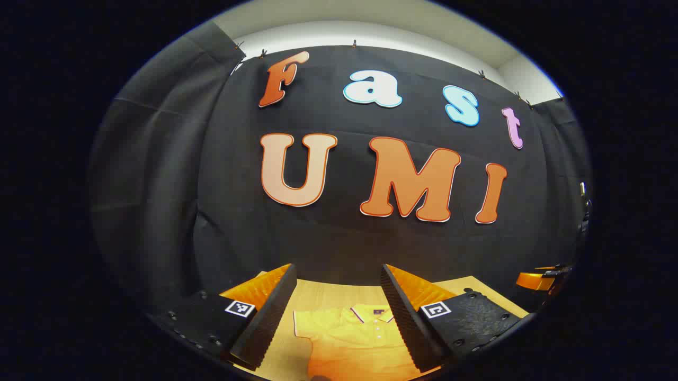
From where this photo was taken, how far away is pixel 255,175?
65.4 centimetres
Which is farther away in this picture, pixel 328,242 or pixel 280,278?
pixel 328,242
Depth estimate for pixel 473,252, please.
59.5 centimetres
How far does pixel 290,152 lie from the point of view of this shot?
61.3 centimetres
Please tell me the depth of pixel 357,93 as seen from the camera.
54.8 centimetres
What distance is pixel 350,204 from the camera at?
61.4 centimetres
